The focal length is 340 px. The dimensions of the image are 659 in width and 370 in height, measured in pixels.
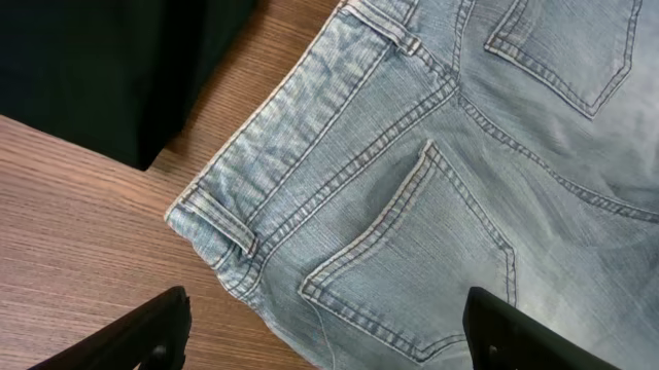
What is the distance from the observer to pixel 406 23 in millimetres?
217

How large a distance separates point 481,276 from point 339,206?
0.399 ft

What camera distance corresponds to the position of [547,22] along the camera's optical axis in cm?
24.5

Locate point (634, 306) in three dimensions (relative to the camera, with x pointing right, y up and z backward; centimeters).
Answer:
(25.9, -10.3, -28.1)

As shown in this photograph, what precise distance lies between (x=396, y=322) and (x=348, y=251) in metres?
0.063

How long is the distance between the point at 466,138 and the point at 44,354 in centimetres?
29.3

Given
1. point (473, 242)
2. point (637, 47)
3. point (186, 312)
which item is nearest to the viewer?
point (186, 312)

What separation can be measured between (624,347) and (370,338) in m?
0.231

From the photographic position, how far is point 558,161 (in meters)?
0.255

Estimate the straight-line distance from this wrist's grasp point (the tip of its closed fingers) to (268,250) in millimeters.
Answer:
121

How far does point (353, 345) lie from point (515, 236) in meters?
0.144

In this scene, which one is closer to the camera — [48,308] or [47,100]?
[47,100]

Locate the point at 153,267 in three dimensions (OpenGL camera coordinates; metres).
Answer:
(-0.105, -0.049, -0.198)

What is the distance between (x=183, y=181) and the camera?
7.82 inches

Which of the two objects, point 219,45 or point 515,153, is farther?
point 515,153

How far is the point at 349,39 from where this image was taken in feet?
0.694

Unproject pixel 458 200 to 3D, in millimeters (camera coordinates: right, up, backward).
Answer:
(91, -11, -237)

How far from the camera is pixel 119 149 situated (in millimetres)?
156

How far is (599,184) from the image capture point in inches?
10.42

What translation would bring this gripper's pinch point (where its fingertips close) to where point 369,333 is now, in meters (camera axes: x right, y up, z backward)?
(0.028, -0.067, -0.133)

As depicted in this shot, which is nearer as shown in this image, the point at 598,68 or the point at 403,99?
the point at 403,99

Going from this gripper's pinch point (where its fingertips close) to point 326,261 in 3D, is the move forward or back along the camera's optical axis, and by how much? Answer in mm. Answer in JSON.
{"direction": "forward", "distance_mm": 122}

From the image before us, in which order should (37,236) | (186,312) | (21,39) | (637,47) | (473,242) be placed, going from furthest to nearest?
(637,47)
(473,242)
(37,236)
(21,39)
(186,312)

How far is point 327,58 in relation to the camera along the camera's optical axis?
0.210 m

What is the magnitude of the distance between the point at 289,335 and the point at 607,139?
0.284m

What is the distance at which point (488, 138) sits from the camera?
0.787 ft

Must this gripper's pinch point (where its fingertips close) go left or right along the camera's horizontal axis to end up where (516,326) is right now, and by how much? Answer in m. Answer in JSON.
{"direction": "right", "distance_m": 0.040}
